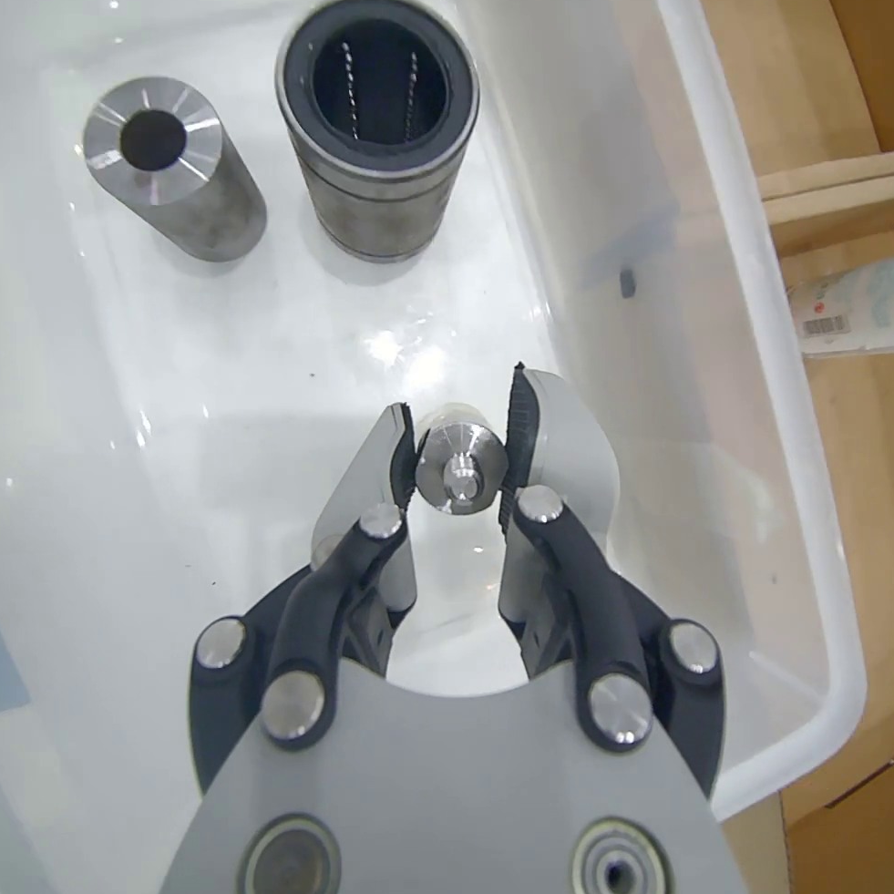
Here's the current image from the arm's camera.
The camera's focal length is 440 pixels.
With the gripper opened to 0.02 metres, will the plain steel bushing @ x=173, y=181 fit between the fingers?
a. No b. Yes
a.

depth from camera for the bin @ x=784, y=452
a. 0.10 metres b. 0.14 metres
a.

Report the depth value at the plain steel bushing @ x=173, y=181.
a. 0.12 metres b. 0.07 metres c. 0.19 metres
a.

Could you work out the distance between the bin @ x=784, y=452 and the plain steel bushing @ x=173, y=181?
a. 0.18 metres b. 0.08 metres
a.

